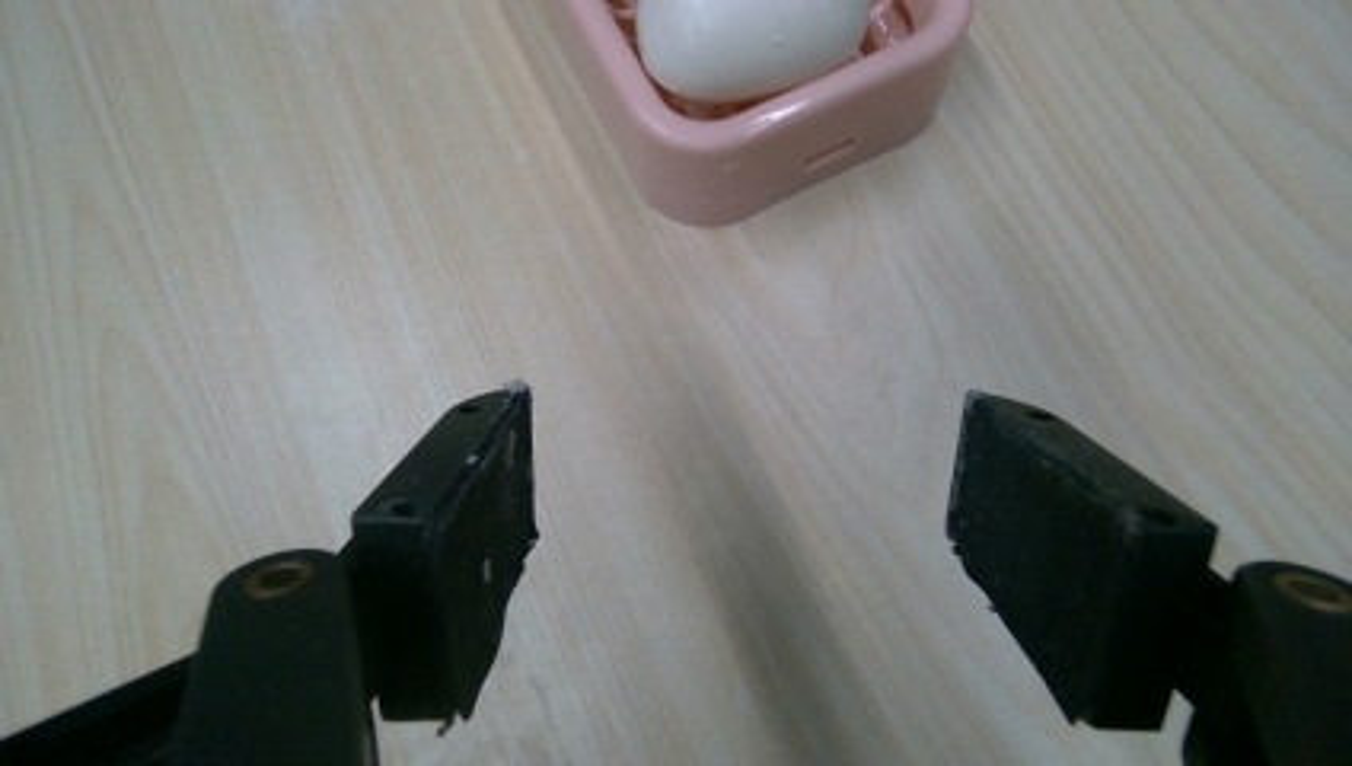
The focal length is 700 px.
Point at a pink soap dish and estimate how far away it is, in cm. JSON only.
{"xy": [719, 157], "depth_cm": 15.3}
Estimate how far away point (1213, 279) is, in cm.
17.1
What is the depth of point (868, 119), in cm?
16.4
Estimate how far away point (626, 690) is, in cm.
15.6
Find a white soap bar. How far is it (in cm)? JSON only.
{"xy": [728, 49], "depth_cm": 14.6}
